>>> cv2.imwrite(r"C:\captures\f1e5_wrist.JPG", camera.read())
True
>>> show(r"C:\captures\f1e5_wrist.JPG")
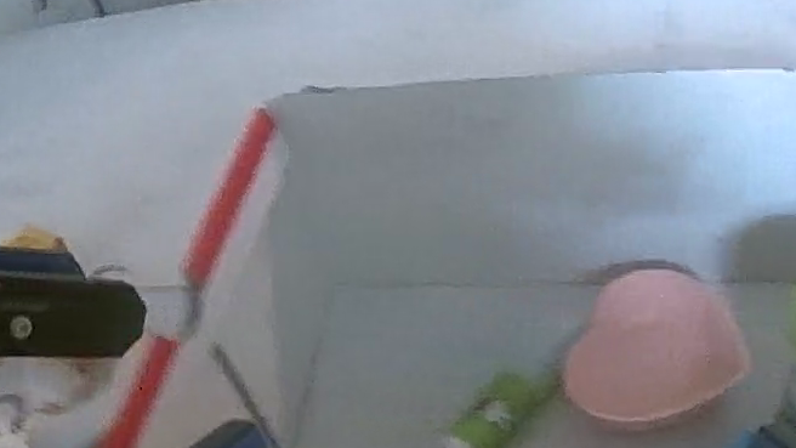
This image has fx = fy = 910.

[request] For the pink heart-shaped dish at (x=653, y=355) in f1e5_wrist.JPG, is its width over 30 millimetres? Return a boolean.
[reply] True
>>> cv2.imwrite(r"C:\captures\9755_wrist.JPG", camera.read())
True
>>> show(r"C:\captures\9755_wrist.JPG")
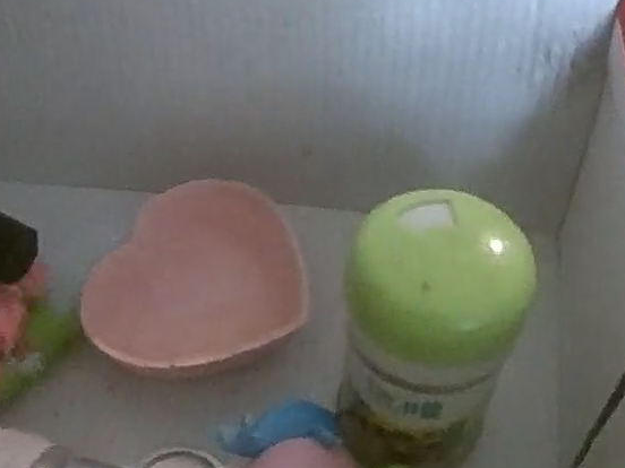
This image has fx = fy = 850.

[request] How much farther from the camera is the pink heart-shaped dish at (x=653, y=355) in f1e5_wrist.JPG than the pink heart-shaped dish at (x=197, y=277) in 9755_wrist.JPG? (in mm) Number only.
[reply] 82
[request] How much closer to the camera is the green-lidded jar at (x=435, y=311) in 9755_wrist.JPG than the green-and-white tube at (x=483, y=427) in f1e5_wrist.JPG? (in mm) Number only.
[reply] 161
